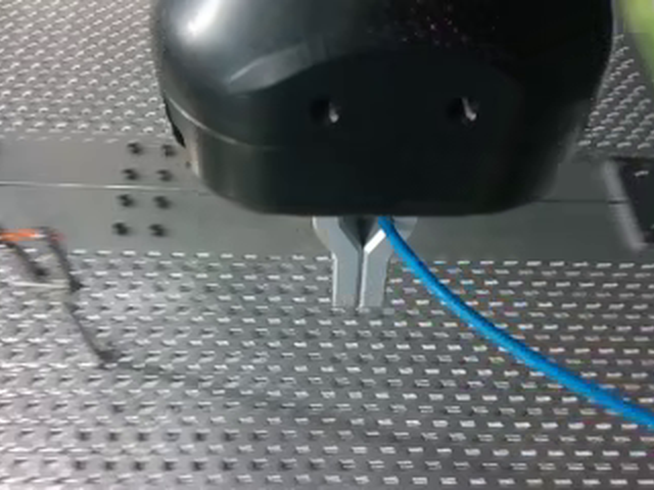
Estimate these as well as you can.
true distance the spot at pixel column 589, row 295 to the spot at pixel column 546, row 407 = 4.4 inches
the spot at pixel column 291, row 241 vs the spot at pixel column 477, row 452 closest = the spot at pixel column 477, row 452
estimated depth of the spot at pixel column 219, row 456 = 16.8 inches
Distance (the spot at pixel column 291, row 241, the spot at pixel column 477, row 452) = 8.7 inches
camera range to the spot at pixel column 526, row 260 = 21.0 inches
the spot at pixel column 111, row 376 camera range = 17.8 inches
